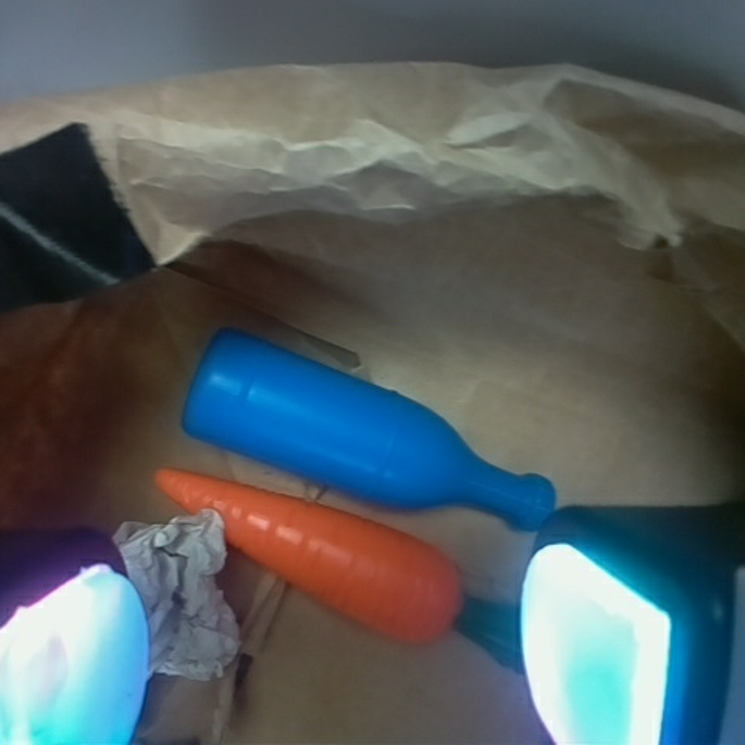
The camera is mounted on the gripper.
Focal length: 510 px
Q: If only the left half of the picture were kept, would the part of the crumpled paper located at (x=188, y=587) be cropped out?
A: no
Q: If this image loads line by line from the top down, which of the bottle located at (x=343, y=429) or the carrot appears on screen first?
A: the bottle
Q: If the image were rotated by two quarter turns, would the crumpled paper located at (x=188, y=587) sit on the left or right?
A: right
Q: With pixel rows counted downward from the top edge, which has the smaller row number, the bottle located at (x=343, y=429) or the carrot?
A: the bottle
